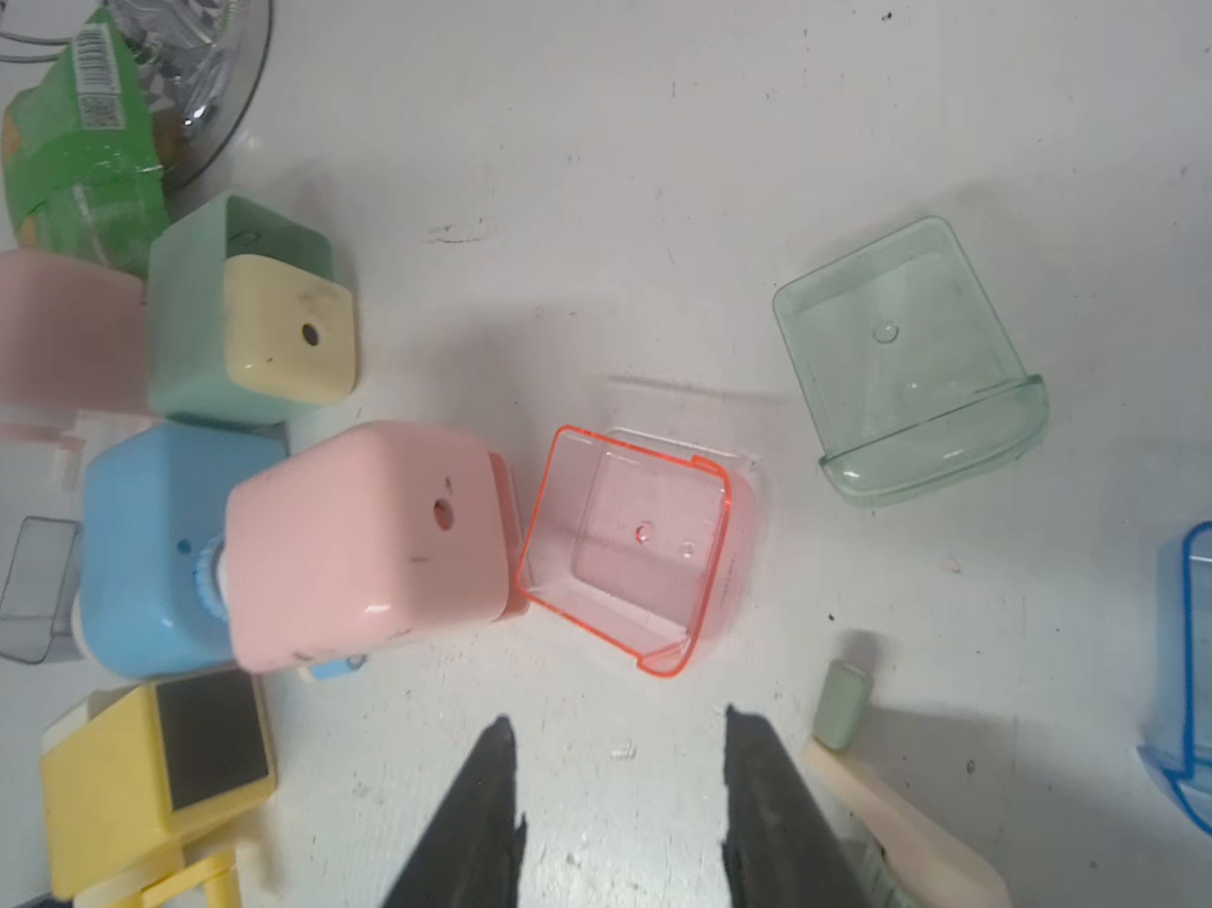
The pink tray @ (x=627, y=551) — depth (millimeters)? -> 215 mm
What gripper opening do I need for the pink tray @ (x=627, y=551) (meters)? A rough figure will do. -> 0.07 m
